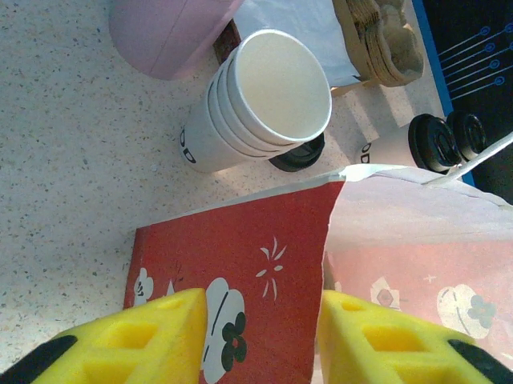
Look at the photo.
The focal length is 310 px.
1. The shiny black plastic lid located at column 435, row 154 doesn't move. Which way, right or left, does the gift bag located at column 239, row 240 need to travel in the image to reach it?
Right
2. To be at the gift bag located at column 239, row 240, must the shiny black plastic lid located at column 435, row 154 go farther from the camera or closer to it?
Closer
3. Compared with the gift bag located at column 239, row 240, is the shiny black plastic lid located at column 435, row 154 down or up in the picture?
Up
